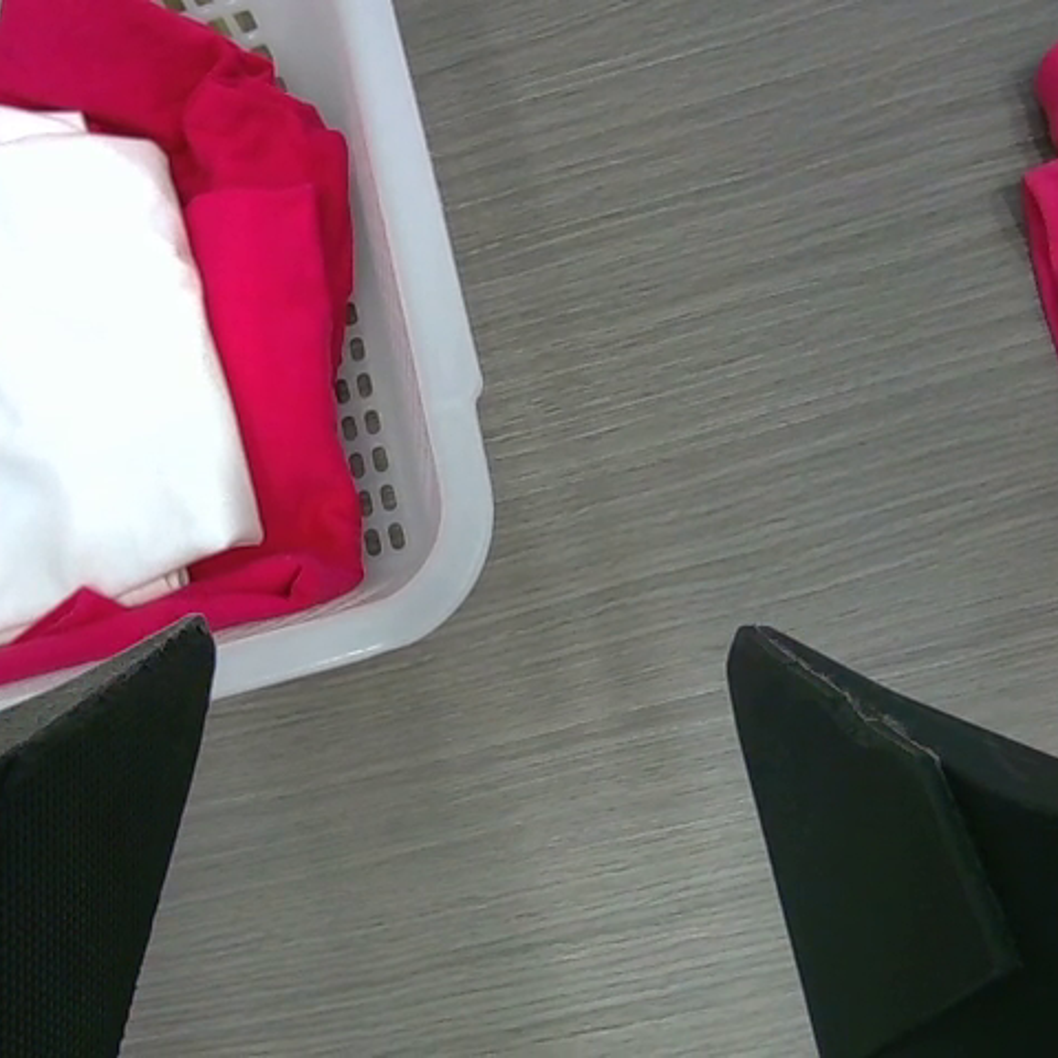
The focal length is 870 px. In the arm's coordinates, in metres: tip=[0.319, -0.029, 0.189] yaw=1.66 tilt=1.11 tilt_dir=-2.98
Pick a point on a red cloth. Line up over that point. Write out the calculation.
Red cloth: pixel (258, 164)
Spot straight below the gripper: (559, 689)
Error right in the picture ≈ -0.101 m
Error up in the picture ≈ 0.188 m
Picture right, in the arm's axes = (cos(yaw), sin(yaw)) = (cos(1.66), sin(1.66)) = (-0.089, 0.996)
Picture up, in the arm's axes = (-sin(yaw), cos(yaw)) = (-0.996, -0.089)
Move = error right × picture right + error up × picture up = -0.101 × (-0.089, 0.996) + 0.188 × (-0.996, -0.089) = (-0.178, -0.117) m
New position = tip + move = (0.319, -0.029) + (-0.178, -0.117) = (0.141, -0.146) m
Length of the move = √((-0.178)² + (-0.117)²) = 0.213 m
Lined up already (within 0.02 m)? 0.213 ≥ 0.02, so no
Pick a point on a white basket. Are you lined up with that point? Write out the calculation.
White basket: pixel (411, 380)
Spot straight below the gripper: (559, 689)
Error right in the picture ≈ -0.033 m
Error up in the picture ≈ 0.083 m
Picture right, in the arm's axes = (cos(yaw), sin(yaw)) = (cos(1.66), sin(1.66)) = (-0.089, 0.996)
Picture up, in the arm's axes = (-sin(yaw), cos(yaw)) = (-0.996, -0.089)
Move = error right × picture right + error up × picture up = -0.033 × (-0.089, 0.996) + 0.083 × (-0.996, -0.089) = (-0.080, -0.040) m
New position = tip + move = (0.319, -0.029) + (-0.080, -0.040) = (0.239, -0.069) m
Length of the move = √((-0.080)² + (-0.040)²) = 0.089 m
Lined up (within 0.02 m)? 0.089 ≥ 0.02, so no
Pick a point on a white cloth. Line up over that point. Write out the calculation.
White cloth: pixel (14, 419)
Spot straight below the gripper: (559, 689)
Error right in the picture ≈ -0.181 m
Error up in the picture ≈ 0.090 m
Picture right, in the arm's axes = (cos(yaw), sin(yaw)) = (cos(1.66), sin(1.66)) = (-0.089, 0.996)
Picture up, in the arm's axes = (-sin(yaw), cos(yaw)) = (-0.996, -0.089)
Move = error right × picture right + error up × picture up = -0.181 × (-0.089, 0.996) + 0.090 × (-0.996, -0.089) = (-0.074, -0.188) m
New position = tip + move = (0.319, -0.029) + (-0.074, -0.188) = (0.245, -0.217) m
Length of the move = √((-0.074)² + (-0.188)²) = 0.202 m
Lined up already (within 0.02 m)? 0.202 ≥ 0.02, so no
